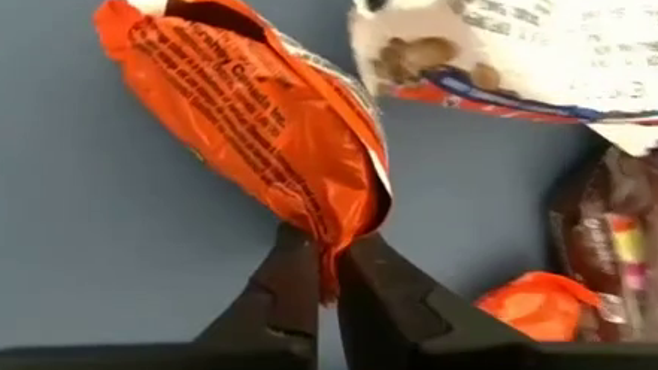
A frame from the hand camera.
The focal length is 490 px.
The z-distance from the camera to the spot at x=184, y=339 is 11 cm.
The z-distance from the camera to the spot at x=239, y=76 is 8 cm.
The z-distance from the camera to the spot at x=646, y=8 is 9 cm.
The z-distance from the camera to the spot at x=352, y=197 is 9 cm.
The z-distance from the camera to the spot at x=512, y=51 is 8 cm.
The z-distance from the camera to the spot at x=112, y=339 is 10 cm.
